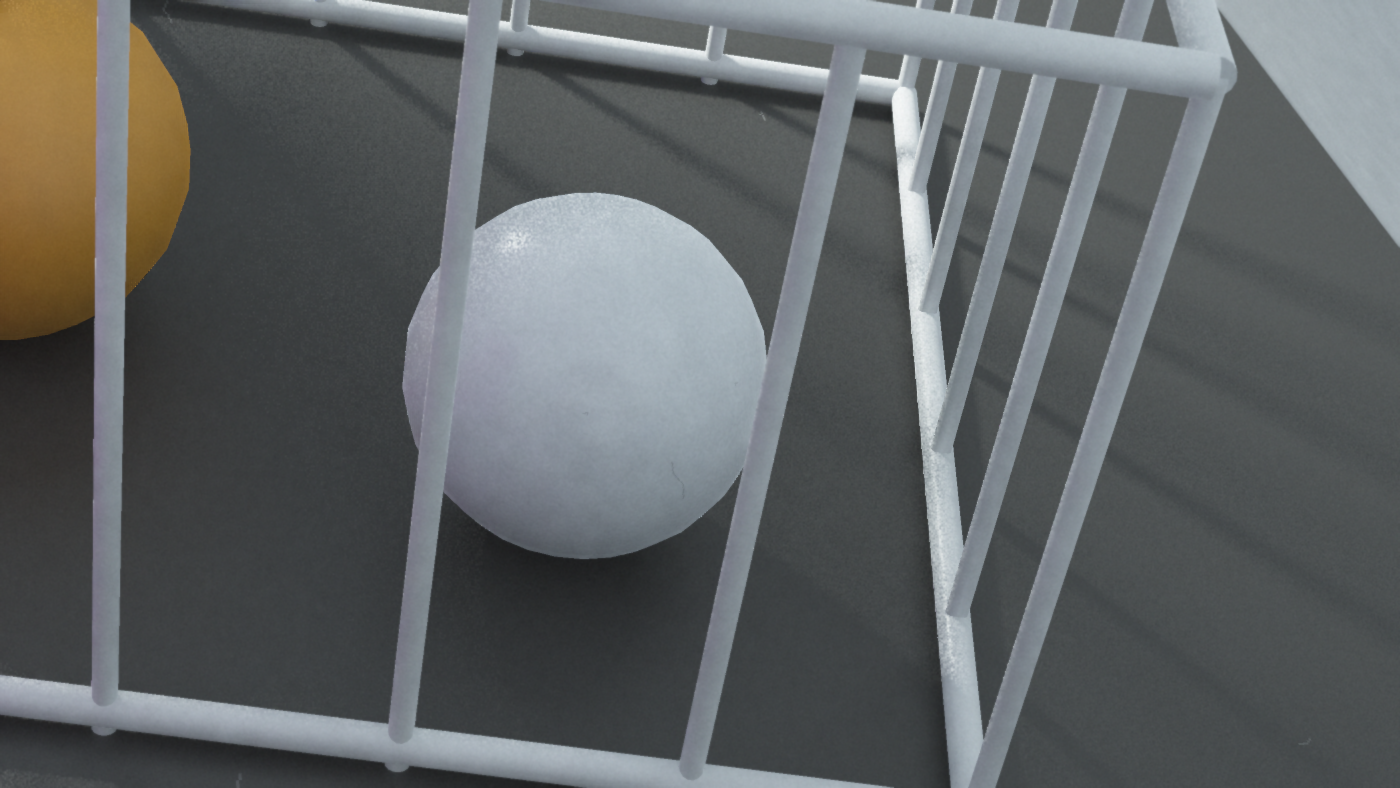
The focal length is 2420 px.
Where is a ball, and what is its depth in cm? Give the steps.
Pixel: (594, 376)
Edges: (588, 558), (632, 199)
Size in pixels = √((632 - 588)² + (558 - 199)²) = 362 px
Real size ≈ 6.2 cm
Depth = focal length · real size / size in pixels = 2420 · 6.2 / 362 = 41.4 cm
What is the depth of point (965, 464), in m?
0.473
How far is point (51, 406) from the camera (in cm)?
44.4
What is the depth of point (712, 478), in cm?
40.8
